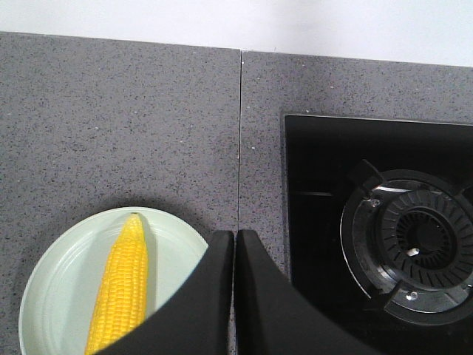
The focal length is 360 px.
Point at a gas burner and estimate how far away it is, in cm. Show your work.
Position in the image: (406, 227)
Opposite edges: (406, 170), (406, 321)
Apparent size = 321 - 170 = 151 px
Real size ≈ 17.4 cm
Depth = focal length · real size / apparent size = 360 · 17.4 / 151 = 41.5 cm
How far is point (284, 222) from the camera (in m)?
0.427
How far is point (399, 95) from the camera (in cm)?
51.7
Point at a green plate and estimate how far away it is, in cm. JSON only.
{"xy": [60, 295], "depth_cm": 36.8}
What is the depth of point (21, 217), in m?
0.403
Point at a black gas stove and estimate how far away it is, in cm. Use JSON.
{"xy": [380, 195], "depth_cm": 43.2}
